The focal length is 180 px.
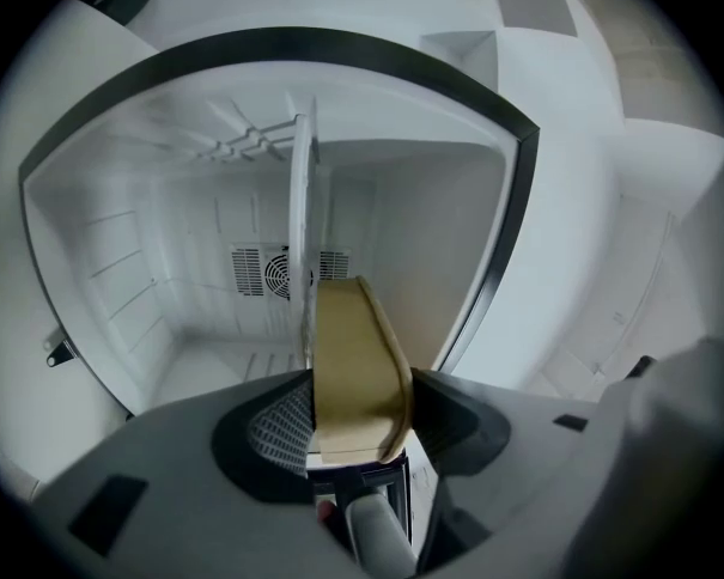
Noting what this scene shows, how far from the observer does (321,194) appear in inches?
9.77

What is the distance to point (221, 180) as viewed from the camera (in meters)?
0.199

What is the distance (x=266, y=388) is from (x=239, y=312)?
0.321 metres

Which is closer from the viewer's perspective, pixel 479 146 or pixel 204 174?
pixel 479 146

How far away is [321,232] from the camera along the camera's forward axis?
10.83 inches

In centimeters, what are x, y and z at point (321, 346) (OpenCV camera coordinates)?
(-2.2, 3.1, 9.5)

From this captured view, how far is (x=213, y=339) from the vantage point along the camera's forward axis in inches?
12.88

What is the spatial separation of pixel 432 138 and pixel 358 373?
0.451 feet

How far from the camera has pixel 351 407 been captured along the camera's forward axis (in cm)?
7.2

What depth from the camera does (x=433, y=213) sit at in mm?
139

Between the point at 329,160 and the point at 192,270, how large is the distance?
0.992 ft

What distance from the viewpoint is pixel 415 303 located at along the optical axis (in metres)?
0.173

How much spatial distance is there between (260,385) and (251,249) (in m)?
0.262

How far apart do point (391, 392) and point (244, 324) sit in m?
0.355

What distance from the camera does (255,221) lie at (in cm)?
24.0

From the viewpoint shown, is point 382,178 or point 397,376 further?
point 382,178

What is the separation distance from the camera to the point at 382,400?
75mm

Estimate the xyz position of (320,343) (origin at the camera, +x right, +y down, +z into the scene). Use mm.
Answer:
(-23, 30, 96)

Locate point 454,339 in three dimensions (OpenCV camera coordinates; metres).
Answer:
(0.072, 0.039, 0.130)

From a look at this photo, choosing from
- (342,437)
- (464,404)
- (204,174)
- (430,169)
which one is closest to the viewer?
(464,404)

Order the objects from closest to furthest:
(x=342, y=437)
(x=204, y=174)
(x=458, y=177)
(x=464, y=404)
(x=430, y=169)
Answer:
(x=464, y=404), (x=342, y=437), (x=458, y=177), (x=430, y=169), (x=204, y=174)

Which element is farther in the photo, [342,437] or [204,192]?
[204,192]

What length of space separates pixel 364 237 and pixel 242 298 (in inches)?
9.78
